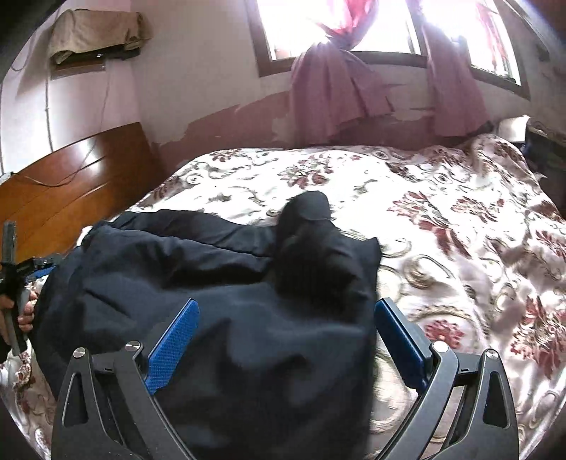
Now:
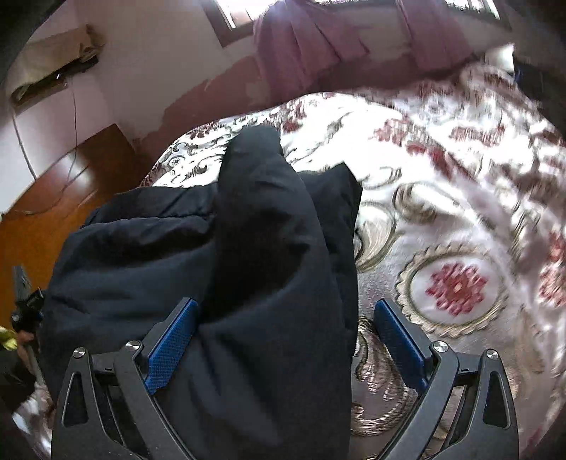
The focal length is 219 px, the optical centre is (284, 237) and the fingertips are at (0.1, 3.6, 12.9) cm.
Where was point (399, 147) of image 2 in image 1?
[413, 222]
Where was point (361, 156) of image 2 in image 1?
[380, 226]
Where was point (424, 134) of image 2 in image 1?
[434, 212]
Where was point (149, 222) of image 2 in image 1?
[206, 248]
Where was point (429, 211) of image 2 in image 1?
[429, 280]
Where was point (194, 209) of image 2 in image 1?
[249, 248]
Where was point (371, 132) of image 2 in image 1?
[391, 203]
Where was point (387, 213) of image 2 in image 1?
[397, 277]
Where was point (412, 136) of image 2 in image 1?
[423, 213]
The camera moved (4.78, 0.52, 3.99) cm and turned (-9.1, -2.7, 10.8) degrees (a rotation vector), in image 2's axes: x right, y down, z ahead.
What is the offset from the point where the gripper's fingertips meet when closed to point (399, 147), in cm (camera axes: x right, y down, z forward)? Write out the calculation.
In image 1: (413, 222)
Lens distortion: too large to triangulate
Estimated depth ≈ 19.8 cm
Right of the camera ≈ 12.4 cm
Down from the camera ≈ -9.8 cm
From the fingertips = (right, down, depth) - fingertips = (12.4, -9.8, 19.8) - (0.1, 3.6, 12.9) = (12.3, -13.4, 6.9) cm
Is that point where the fingertips would close? no
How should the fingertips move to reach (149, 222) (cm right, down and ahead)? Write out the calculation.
In image 1: (206, 248)
Lens distortion: too large to triangulate
Estimated depth ≈ 14.7 cm
Right of the camera ≈ -10.7 cm
Down from the camera ≈ -1.2 cm
From the fingertips = (right, down, depth) - fingertips = (-10.7, -1.2, 14.7) - (0.1, 3.6, 12.9) = (-10.8, -4.8, 1.8) cm
Is that point where the fingertips would close? no
